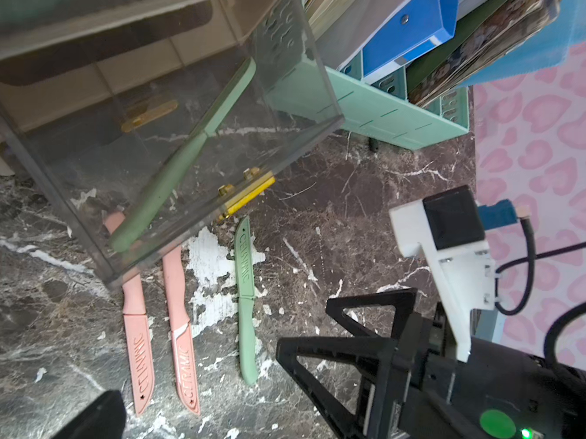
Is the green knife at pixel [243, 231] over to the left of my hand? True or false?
True

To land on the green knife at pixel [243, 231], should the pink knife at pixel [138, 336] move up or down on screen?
Up

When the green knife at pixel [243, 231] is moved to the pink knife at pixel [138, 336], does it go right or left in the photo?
Left

